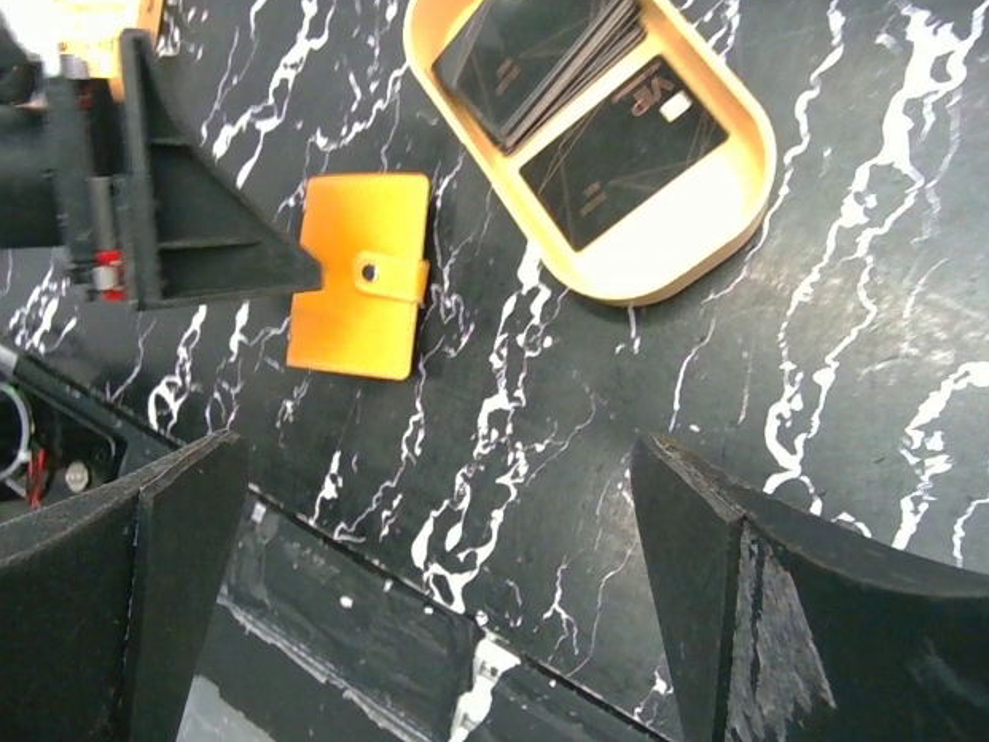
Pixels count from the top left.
**Advance the TCP 94 mm along its approach direction: would it remain short of the tan tray seen at (691, 225)? Reply YES or NO.**
YES

**Distance of the small orange leather card holder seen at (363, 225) from the lens? Roughly is fine.**
360 mm

**With respect to the gripper, is the tan tray seen at (691, 225) located on the left or on the right?**
Right

